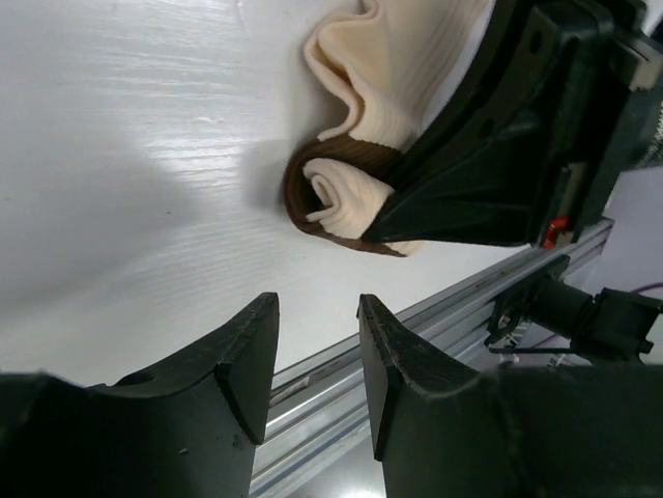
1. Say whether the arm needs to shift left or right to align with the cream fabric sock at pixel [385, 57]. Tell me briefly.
Right, no doubt.
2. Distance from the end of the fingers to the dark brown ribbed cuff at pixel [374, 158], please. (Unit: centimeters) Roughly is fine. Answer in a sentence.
Distance is 8 centimetres.
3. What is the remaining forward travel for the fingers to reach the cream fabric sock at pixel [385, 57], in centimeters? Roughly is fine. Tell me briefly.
11 centimetres.
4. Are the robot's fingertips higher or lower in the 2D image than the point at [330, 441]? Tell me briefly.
In the 2D image, the robot's fingertips appear higher than the point at [330, 441].
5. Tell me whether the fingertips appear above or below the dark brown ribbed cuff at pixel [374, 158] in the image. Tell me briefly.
In the image, the fingertips are below the dark brown ribbed cuff at pixel [374, 158].
